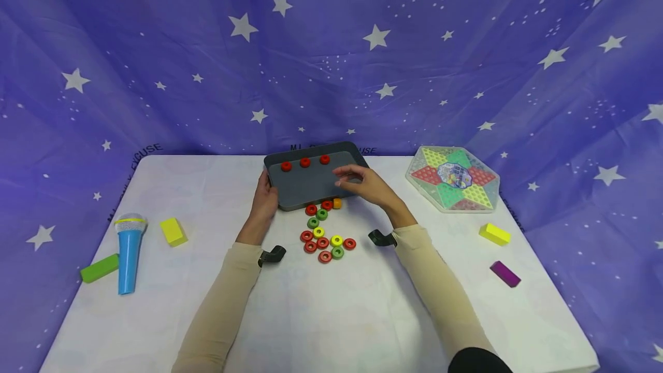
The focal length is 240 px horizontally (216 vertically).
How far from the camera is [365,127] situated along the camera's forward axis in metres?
0.64

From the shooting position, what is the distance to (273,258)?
473 mm

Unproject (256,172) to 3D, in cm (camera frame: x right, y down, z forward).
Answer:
(-20.4, -4.4, 64.7)

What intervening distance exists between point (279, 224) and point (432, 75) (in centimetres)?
49.7

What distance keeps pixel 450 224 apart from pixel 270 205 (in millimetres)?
463

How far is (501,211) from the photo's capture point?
2.126 ft

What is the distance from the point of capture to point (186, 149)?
65.7 centimetres

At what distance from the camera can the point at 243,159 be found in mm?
682

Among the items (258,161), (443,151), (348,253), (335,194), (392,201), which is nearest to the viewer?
(392,201)

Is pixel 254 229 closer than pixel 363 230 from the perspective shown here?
Yes

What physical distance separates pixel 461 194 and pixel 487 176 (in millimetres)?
135

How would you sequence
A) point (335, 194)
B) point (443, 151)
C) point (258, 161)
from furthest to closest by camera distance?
point (443, 151)
point (258, 161)
point (335, 194)

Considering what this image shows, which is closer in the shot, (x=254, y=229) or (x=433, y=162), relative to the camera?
(x=254, y=229)

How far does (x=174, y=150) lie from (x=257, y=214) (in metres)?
0.38

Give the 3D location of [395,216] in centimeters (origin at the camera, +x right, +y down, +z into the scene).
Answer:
(12.5, 6.4, 46.1)

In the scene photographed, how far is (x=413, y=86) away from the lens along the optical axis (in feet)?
1.75

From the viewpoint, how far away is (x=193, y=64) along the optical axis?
0.44 m

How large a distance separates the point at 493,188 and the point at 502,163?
92mm

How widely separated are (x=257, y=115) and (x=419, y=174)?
18.88 inches

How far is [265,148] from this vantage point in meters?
0.70

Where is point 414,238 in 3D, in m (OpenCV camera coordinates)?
(0.158, 0.108, 0.447)

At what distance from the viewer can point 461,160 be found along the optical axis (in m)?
0.75

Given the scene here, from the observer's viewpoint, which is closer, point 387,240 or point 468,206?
point 387,240
